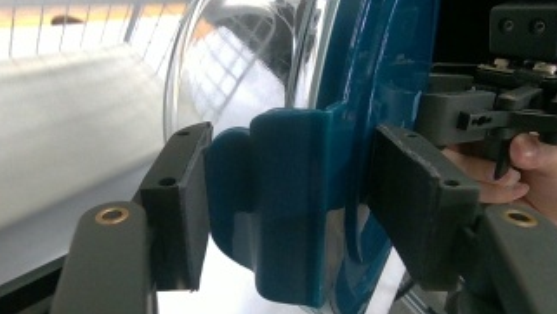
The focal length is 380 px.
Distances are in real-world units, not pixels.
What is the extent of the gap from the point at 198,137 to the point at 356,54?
4.6 cm

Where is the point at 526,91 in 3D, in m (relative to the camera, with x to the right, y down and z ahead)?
(0.134, -0.036, 0.206)

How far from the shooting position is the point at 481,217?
7.4 cm

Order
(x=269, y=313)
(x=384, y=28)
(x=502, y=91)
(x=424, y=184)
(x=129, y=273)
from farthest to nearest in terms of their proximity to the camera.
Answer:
(x=269, y=313) > (x=502, y=91) > (x=384, y=28) > (x=424, y=184) > (x=129, y=273)

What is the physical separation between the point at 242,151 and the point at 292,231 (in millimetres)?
25

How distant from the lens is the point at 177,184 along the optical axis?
0.078 meters

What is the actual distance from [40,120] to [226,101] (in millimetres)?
285

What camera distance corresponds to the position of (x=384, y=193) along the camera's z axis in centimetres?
10.3

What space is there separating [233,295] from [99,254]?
0.300m

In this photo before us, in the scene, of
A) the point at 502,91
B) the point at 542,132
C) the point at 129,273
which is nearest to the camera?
the point at 129,273

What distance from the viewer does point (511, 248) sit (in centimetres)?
6.4

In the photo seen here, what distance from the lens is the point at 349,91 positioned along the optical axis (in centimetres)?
9.6

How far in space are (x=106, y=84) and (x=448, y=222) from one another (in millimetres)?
410

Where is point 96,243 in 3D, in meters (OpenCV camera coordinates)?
(-0.032, 0.015, 0.065)

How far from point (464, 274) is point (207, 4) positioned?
0.423 feet

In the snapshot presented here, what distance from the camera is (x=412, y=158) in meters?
0.089

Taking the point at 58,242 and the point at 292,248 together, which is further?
the point at 58,242

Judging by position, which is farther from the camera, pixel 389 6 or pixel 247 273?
pixel 247 273

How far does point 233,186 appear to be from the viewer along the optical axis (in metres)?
0.106

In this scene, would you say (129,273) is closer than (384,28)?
Yes

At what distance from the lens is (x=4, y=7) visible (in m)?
0.334

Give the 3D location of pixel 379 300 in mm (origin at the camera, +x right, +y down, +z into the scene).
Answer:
(119, 171, 446)

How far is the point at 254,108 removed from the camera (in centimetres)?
11.7
